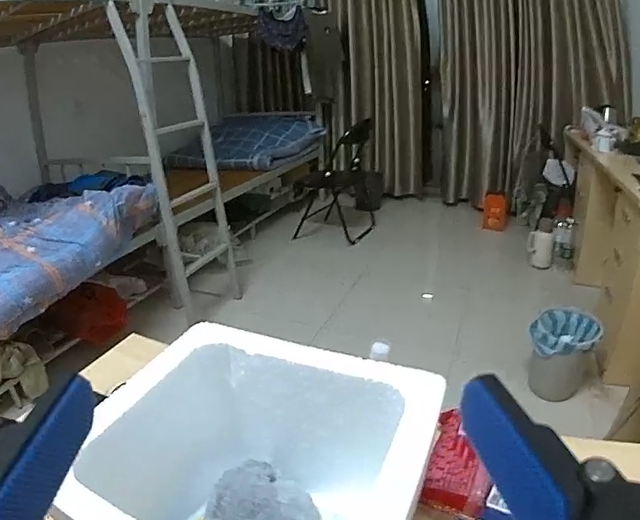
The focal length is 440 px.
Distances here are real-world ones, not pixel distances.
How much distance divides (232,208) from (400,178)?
54.80 inches

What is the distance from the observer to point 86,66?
2.316 m

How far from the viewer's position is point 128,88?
2665 millimetres

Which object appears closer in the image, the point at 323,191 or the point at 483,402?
the point at 483,402

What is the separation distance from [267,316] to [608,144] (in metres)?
2.008

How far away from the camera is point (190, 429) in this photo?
275 mm

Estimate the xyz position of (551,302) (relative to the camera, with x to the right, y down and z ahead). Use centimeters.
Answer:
(118.3, 21.8, 201.7)

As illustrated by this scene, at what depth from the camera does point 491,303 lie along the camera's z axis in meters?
2.049

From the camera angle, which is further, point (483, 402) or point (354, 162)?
point (354, 162)

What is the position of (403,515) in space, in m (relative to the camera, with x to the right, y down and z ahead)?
(0.038, 0.109, 0.165)

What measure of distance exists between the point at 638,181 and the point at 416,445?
1715 millimetres

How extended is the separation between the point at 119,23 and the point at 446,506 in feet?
5.825

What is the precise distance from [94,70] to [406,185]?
251.4cm

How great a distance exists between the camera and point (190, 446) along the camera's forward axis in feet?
0.899

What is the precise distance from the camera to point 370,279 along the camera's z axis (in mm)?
2347

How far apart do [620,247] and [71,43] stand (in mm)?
3053

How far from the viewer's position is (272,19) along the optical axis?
2.443 m

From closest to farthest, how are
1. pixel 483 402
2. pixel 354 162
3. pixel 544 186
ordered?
pixel 483 402, pixel 544 186, pixel 354 162

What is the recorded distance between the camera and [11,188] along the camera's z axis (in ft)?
6.527

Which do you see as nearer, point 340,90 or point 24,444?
point 24,444

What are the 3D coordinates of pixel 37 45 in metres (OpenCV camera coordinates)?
(-1.606, -1.248, 1.945)

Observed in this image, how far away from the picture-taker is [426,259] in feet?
8.394

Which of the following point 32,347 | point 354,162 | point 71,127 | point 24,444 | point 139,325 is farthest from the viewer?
point 354,162
